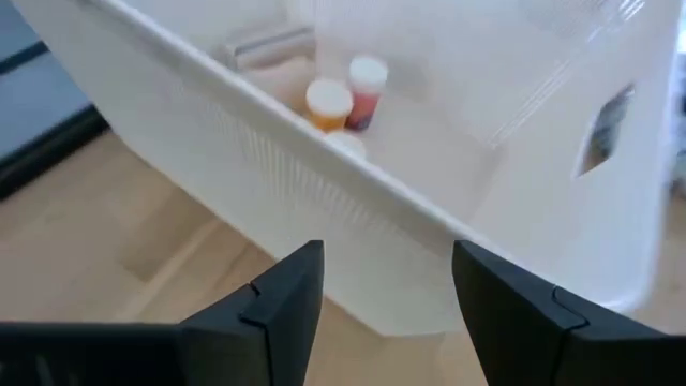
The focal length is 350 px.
(1) Identify whichever of the surface at (x=175, y=258) and the surface at (x=577, y=135) lies farther from the camera.
Solution: the surface at (x=175, y=258)
(2) Is the surface at (x=198, y=153) nearer to the point the photo was taken from than the surface at (x=214, y=103)? Reply YES or NO.
Solution: NO
(3) What is the true 3D distance from the surface at (x=175, y=258) to the surface at (x=373, y=127)?
Solution: around 0.249 m
(4) Is the surface at (x=373, y=127) more than 0.3 m from where the picture was taken? Reply YES or NO.
Solution: YES
(5) How far back from the lens is the surface at (x=545, y=239)?
Solution: around 0.192 m
(6) Tell me how far into the scene the surface at (x=132, y=220) sits, measured from the camera.
Solution: around 0.309 m
